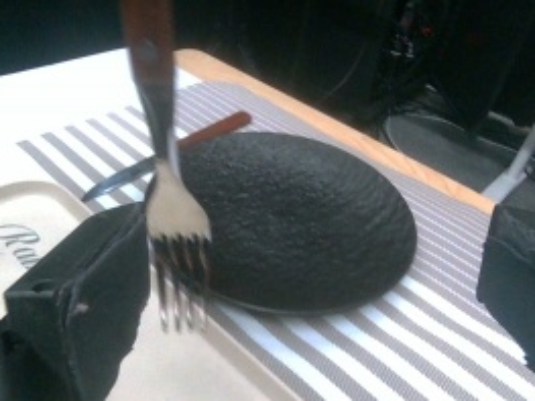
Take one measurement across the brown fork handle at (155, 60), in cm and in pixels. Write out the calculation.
Actual span: about 1.3 cm
Endpoints: (130, 63), (170, 59)
Span in pixels = sqrt((170 - 130)^2 + (63 - 59)^2) = 40 px
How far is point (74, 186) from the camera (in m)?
0.364
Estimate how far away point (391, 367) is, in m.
0.272
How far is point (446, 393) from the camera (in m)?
0.262
